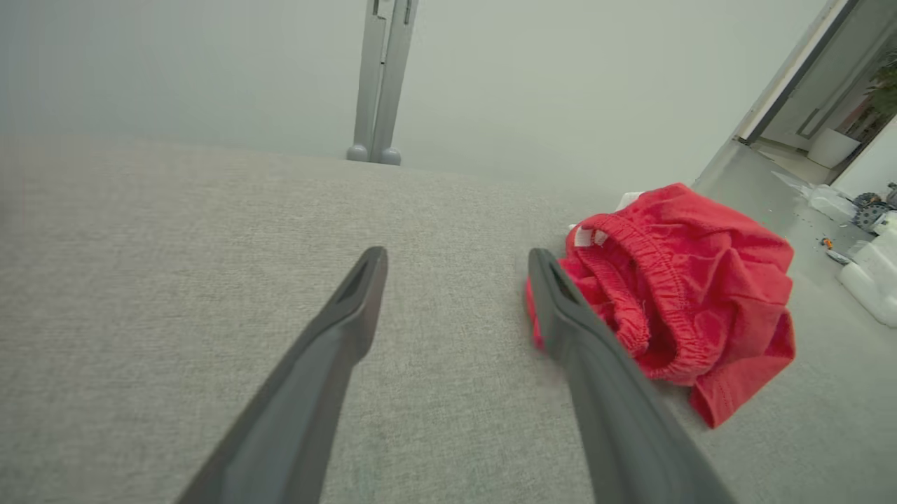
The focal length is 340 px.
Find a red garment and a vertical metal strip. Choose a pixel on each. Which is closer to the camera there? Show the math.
Red garment: pixel (680, 267), depth ≈ 20.0 cm
Vertical metal strip: pixel (384, 155), depth ≈ 70.3 cm
Compare the depths: 20.0 < 70.3
Answer: red garment
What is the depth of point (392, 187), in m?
0.341
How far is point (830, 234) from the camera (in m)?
2.058
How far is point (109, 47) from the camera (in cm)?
46.2
